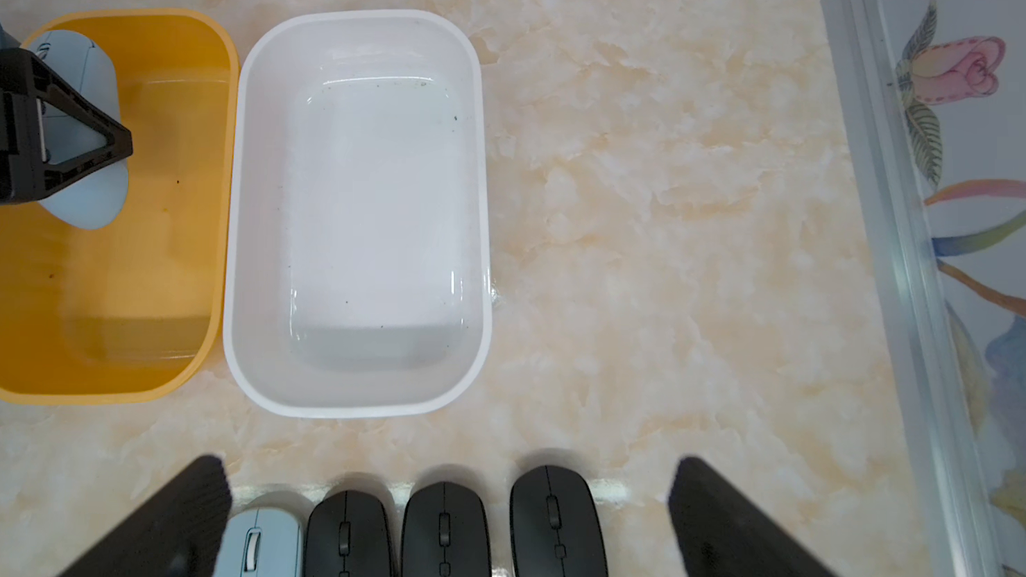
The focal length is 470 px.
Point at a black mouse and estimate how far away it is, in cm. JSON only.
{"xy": [447, 546], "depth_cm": 29.1}
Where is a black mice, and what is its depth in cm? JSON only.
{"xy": [558, 552], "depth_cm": 28.6}
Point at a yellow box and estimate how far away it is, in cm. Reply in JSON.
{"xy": [91, 309], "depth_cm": 34.9}
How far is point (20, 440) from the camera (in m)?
0.34
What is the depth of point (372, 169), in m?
0.36
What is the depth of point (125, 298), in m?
0.35
